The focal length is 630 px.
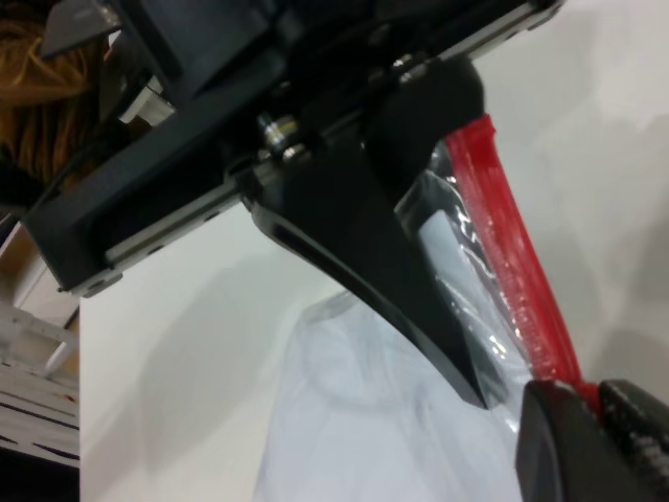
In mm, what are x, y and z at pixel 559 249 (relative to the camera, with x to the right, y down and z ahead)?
(86, -3, 238)

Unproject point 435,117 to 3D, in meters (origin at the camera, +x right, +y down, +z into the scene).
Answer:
(0.024, -0.032, 0.145)

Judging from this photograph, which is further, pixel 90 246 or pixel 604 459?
pixel 90 246

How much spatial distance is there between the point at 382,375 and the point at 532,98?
138 millimetres

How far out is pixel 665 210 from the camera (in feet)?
0.70

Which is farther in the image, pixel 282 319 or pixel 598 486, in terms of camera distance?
pixel 282 319

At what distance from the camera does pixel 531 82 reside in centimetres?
28.6

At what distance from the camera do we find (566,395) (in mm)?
116

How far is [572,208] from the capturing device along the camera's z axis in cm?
24.2

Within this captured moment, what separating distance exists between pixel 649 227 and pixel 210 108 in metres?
0.16

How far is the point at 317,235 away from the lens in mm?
139

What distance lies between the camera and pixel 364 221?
141 millimetres

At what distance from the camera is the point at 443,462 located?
0.23 meters

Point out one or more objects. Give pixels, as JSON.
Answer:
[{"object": "red strip", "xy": [517, 263]}]

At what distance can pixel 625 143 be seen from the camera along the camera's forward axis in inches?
9.34

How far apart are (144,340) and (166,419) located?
8.6cm

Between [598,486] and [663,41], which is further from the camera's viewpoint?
[663,41]

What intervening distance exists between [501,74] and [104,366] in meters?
0.36
